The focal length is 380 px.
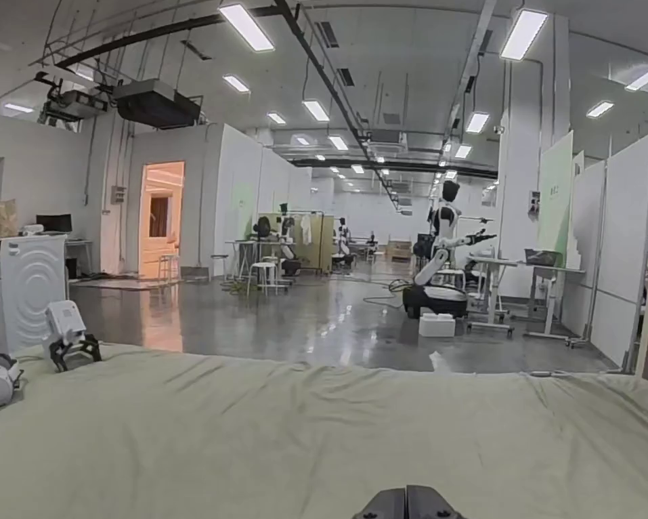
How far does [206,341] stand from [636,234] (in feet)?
11.55

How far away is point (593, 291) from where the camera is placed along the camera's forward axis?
2.85 metres

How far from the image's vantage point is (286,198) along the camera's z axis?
7.70 m

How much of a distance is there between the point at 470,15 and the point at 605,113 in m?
3.32

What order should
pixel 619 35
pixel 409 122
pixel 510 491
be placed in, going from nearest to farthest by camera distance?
pixel 510 491
pixel 619 35
pixel 409 122

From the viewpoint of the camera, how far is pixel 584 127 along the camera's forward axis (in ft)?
20.17

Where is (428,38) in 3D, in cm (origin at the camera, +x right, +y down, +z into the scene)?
(164.8, -405.7, 616.0)

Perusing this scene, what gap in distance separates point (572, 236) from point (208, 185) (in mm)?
6069

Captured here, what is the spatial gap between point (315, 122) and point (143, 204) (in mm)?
3765

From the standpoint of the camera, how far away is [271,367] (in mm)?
978

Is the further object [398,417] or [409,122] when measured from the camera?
[409,122]

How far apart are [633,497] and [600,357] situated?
9.434 ft

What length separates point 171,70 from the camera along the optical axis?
6.66m

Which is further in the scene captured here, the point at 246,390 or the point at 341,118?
the point at 341,118

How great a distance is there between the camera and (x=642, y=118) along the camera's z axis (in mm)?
5864

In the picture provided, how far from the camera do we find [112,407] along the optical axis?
2.266 ft

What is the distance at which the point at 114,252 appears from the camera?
7.04 meters

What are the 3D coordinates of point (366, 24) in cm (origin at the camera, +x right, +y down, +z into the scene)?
(53.8, -427.0, 623.9)

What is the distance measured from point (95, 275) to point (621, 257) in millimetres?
8021

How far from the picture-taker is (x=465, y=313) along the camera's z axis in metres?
3.78

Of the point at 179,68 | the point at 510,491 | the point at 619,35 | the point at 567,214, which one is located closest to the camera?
the point at 510,491

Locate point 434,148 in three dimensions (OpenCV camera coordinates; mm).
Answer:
(2147, -2313, 7489)

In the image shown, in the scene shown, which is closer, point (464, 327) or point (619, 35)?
point (464, 327)
